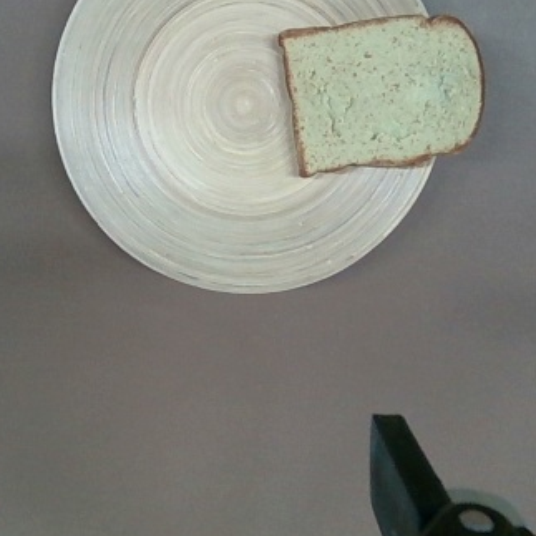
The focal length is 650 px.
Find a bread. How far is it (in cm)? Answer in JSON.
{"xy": [387, 92], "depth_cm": 47.9}
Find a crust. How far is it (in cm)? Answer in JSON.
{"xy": [442, 20], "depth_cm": 45.5}
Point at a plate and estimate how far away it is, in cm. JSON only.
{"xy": [173, 120], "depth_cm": 52.7}
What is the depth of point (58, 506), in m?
0.61
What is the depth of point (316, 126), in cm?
50.1
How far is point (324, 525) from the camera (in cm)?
60.8
